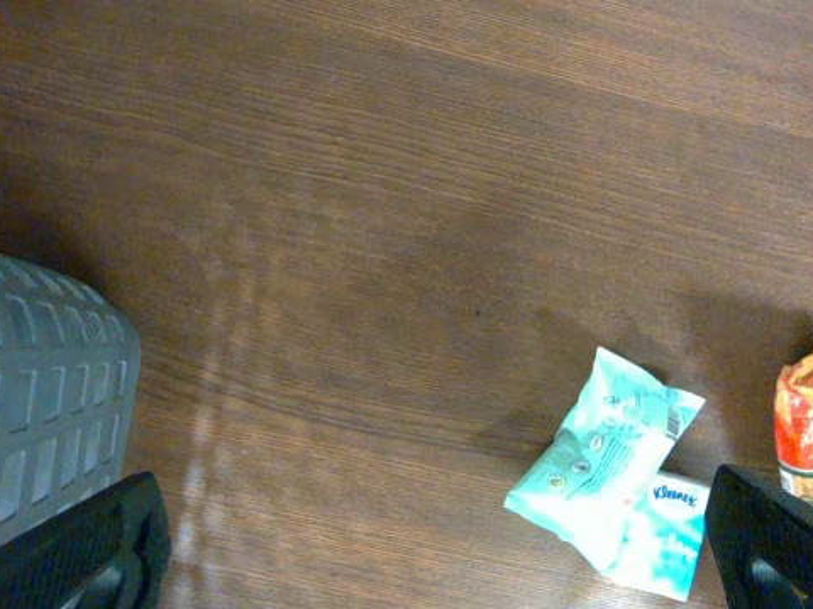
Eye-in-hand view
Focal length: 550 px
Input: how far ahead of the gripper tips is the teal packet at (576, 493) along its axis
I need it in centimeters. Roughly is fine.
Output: 18 centimeters
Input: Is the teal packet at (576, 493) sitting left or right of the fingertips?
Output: Right
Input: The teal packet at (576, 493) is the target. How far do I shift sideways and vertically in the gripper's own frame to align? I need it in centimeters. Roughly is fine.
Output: Right: 8 centimeters and down: 18 centimeters
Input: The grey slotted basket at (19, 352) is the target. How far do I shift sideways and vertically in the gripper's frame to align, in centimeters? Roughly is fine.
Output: Left: 17 centimeters and down: 4 centimeters
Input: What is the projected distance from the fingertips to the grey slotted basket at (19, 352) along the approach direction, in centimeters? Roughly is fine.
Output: 12 centimeters
